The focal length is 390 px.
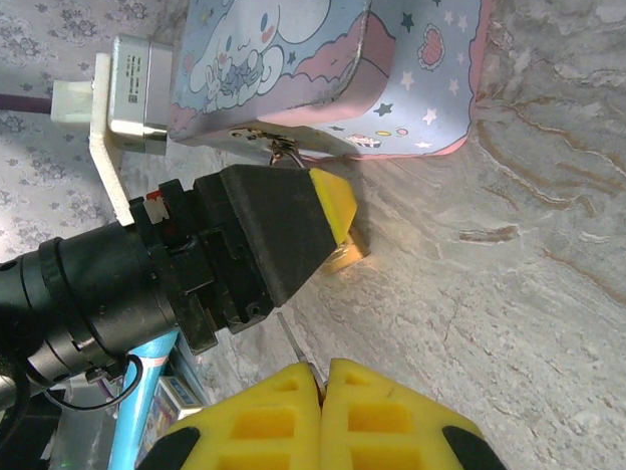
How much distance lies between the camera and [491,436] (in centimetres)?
14.6

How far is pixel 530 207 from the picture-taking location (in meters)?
0.146

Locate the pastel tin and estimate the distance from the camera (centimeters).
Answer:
[294,55], 14.9 centimeters

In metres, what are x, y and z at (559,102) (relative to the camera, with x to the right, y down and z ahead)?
(0.091, -0.049, 0.143)

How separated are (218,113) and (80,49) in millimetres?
576

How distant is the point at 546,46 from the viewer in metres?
0.150

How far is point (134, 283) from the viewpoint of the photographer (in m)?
0.155

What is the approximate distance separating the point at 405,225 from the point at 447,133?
0.159ft

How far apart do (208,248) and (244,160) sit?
189 millimetres

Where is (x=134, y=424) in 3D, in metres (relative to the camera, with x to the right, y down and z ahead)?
(-0.167, 0.177, 0.365)

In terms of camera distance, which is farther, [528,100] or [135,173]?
[135,173]

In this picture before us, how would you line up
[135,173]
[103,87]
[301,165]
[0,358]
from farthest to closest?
[135,173] > [301,165] > [103,87] > [0,358]

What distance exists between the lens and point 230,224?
0.155 m

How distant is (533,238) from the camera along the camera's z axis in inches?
5.67

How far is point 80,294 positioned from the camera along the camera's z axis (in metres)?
0.150

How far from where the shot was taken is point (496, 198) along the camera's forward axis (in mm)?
157

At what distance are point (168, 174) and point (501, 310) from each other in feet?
1.365

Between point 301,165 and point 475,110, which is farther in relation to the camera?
point 301,165
